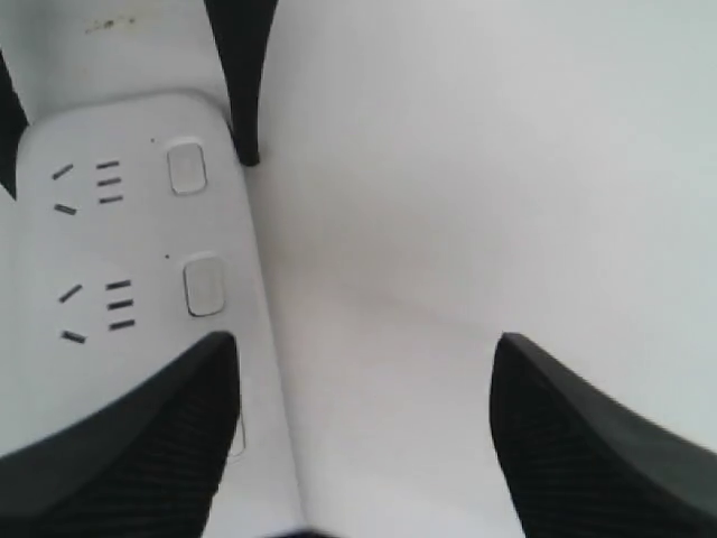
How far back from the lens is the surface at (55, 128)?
About 18.5 cm.
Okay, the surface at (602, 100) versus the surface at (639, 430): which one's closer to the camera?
The surface at (639, 430).
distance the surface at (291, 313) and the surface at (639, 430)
About 13.0 cm.
